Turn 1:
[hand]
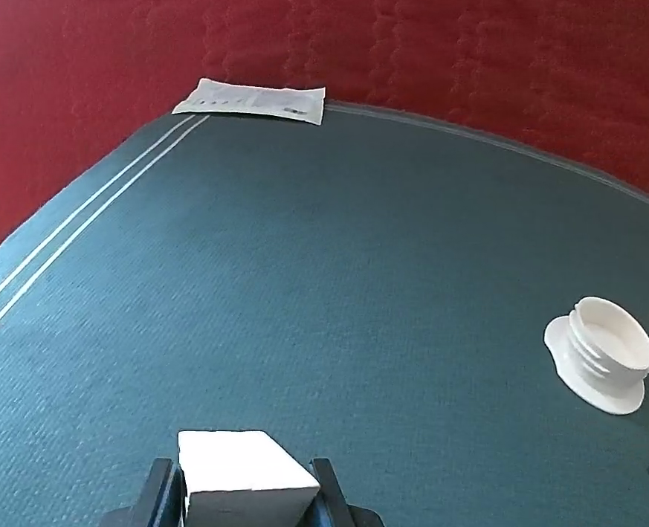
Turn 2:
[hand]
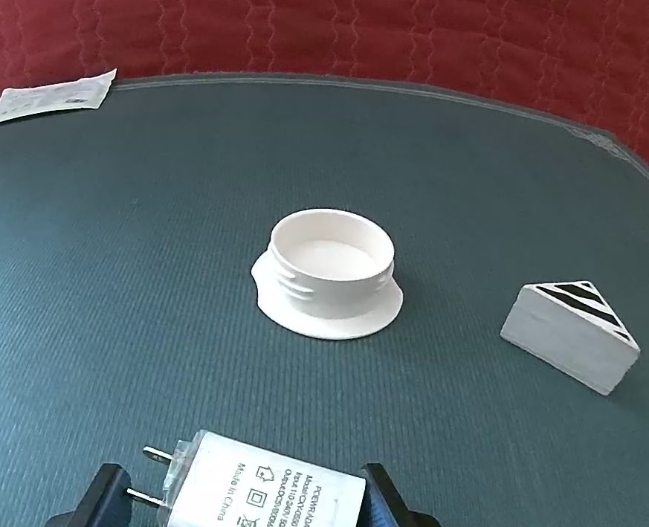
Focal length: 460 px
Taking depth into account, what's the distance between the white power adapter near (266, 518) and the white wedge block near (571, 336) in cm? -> About 13.9 cm.
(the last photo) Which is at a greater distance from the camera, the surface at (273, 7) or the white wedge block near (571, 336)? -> The surface at (273, 7).
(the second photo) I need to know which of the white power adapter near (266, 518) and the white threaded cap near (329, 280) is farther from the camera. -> The white threaded cap.
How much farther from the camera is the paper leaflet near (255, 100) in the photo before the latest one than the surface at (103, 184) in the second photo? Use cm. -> 19.5 cm.
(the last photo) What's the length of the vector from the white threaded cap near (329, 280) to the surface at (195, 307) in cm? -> About 5.7 cm.
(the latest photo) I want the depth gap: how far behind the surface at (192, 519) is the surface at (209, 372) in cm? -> About 6.9 cm.
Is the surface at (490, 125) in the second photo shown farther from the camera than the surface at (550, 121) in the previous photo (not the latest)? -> Nope.
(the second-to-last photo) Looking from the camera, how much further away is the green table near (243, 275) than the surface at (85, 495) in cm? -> About 10.4 cm.
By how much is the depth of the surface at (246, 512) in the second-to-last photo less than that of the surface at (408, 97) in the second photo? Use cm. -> 35.0 cm.
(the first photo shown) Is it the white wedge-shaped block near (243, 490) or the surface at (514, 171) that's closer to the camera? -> The white wedge-shaped block near (243, 490).
